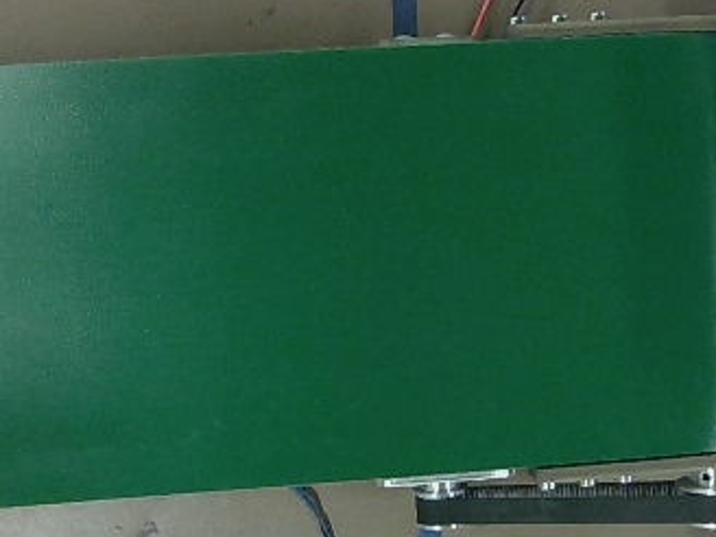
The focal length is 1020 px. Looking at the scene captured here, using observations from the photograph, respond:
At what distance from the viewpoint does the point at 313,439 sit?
0.355 metres

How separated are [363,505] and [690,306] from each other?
0.161 meters

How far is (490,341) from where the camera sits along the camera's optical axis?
0.355m

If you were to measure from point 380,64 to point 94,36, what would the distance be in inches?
5.30

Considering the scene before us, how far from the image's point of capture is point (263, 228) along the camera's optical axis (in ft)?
1.168

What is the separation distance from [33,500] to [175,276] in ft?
0.298

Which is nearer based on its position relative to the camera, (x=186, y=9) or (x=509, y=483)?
(x=509, y=483)

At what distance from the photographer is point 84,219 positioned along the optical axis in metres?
0.357

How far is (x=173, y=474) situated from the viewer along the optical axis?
35.4cm

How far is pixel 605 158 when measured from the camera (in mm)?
355

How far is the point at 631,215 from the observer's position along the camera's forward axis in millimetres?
355

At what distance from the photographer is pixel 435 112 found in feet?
1.165

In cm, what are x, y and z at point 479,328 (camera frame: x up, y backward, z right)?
(-2.1, -35.6, 4.3)

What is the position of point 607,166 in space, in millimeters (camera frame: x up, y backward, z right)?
(36, -355, 88)

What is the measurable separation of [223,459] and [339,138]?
11.8 cm

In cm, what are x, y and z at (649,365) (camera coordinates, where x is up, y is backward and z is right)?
(-3.5, -35.4, 10.4)

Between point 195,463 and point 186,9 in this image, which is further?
point 186,9

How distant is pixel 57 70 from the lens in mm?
354

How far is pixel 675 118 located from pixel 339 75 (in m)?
0.119

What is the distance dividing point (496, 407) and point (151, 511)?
0.161 metres

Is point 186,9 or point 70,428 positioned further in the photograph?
point 186,9
